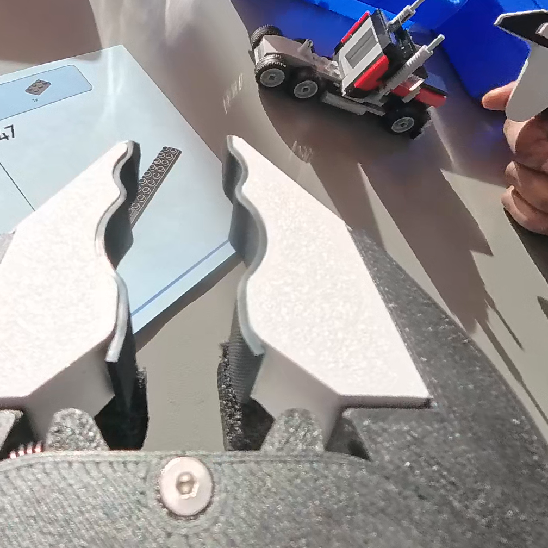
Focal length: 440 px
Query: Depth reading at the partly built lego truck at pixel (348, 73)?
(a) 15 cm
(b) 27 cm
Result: (b) 27 cm
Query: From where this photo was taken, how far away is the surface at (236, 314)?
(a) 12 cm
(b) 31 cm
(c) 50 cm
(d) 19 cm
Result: (d) 19 cm
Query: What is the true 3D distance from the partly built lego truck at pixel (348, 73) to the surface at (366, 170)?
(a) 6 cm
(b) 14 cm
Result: (a) 6 cm
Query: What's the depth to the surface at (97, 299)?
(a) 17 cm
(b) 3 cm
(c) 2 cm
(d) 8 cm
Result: (d) 8 cm
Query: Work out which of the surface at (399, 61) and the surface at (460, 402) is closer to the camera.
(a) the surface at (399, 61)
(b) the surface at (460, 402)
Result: (b) the surface at (460, 402)
